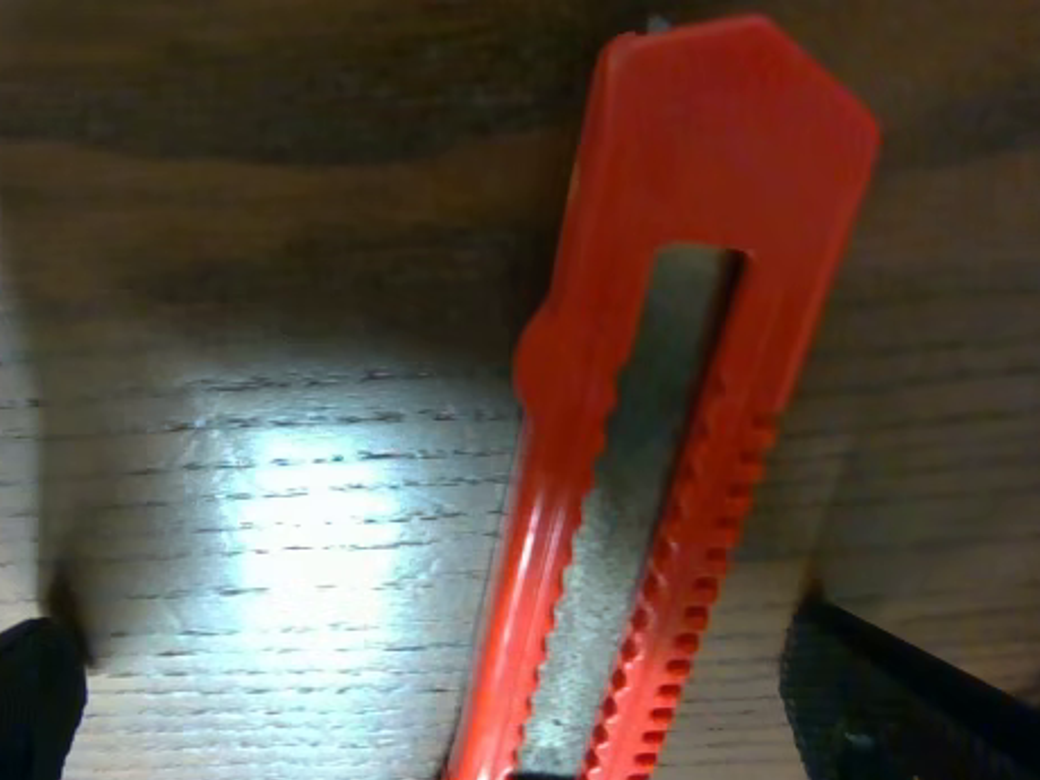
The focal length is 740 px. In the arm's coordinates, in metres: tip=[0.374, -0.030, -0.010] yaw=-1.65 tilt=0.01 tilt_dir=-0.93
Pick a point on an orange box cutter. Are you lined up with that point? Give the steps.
Orange box cutter: at (731, 139)
Where the gripper would land: (428, 649)
Offset right in the picture ~ 0.025 m
Offset up in the picture ~ 0.066 m
Picture right, in the arm's axes = (cos(yaw), sin(yaw)) = (cos(-1.65), sin(-1.65)) = (-0.079, -0.997)
Picture up, in the arm's axes = (-sin(yaw), cos(yaw)) = (0.997, -0.079)
Move = offset right * picture right + offset up * picture up = 0.025 * (-0.079, -0.997) + 0.066 * (0.997, -0.079) = (0.064, -0.030) m
Goal = tip + move = (0.374, -0.030) + (0.064, -0.030) = (0.438, -0.060) m
Length of the move = sqrt(0.064**2 + (-0.030)**2) = 0.071 m
Lined up (within 0.02 m)? 0.071 >= 0.02, so no
